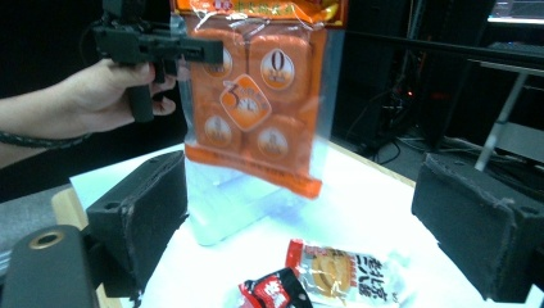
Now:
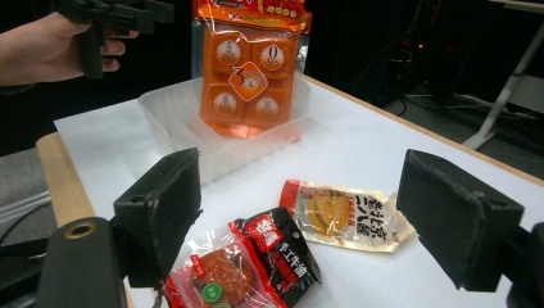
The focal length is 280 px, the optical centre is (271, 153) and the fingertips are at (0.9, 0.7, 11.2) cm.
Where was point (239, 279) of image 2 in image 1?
out of view
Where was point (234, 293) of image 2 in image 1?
out of view
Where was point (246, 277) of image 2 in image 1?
out of view
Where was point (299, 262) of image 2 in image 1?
out of view
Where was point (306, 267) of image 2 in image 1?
out of view
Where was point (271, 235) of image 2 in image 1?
[279, 297]
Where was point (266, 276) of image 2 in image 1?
out of view
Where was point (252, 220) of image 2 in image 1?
[260, 281]
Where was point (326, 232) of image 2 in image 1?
[330, 293]
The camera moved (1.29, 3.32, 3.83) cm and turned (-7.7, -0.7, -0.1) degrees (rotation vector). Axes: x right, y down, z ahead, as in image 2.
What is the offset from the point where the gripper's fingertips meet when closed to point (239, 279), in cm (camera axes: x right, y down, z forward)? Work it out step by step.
Same point in image 1: out of view, so can't triangulate
Depth ≈ 26.1 cm
Right of the camera = (x - centre x) · depth / focal length = (239 - 271) · 26.1 / 280 = -3.0 cm
Down from the camera = (y - centre y) · depth / focal length = (279 - 153) · 26.1 / 280 = 11.7 cm
Offset = (right, down, depth) - fingertips = (-3.0, 11.7, 26.1) - (0.9, 0.7, 11.2) = (-3.9, 11.0, 14.9) cm
Would the fingertips close on that exact spot? no
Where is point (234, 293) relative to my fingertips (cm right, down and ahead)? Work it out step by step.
Same point in image 1: out of view, so can't triangulate
Depth ≈ 25.2 cm
Right of the camera = (x - centre x) · depth / focal length = (234 - 271) · 25.2 / 280 = -3.3 cm
Down from the camera = (y - centre y) · depth / focal length = (293 - 153) · 25.2 / 280 = 12.6 cm
Offset = (right, down, depth) - fingertips = (-3.3, 12.6, 25.2) - (0.9, 0.7, 11.2) = (-4.2, 11.9, 14.0) cm
Would the fingertips close on that exact spot? no
